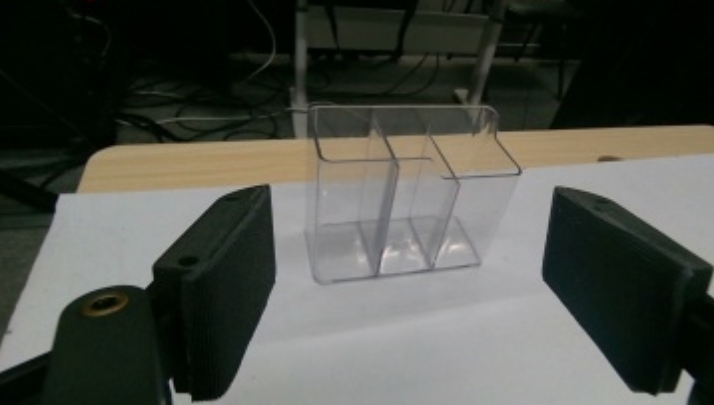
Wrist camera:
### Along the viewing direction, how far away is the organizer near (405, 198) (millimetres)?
256 millimetres.

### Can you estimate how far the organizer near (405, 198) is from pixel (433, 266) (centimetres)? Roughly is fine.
7 centimetres.

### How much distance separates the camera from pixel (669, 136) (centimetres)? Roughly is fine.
54 centimetres.

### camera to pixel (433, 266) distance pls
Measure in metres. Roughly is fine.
0.30 metres.

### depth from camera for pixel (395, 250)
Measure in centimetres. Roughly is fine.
29 centimetres.

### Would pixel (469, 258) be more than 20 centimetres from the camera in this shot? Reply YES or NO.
YES.

